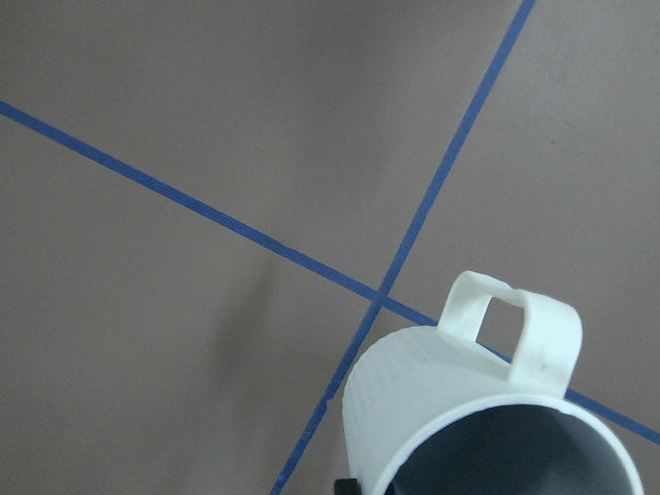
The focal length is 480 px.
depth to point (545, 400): 14.4 centimeters
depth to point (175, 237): 40.9 centimeters
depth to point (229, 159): 40.5 centimeters
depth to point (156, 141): 40.1 centimeters
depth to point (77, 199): 40.3 centimeters
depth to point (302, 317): 41.9 centimeters
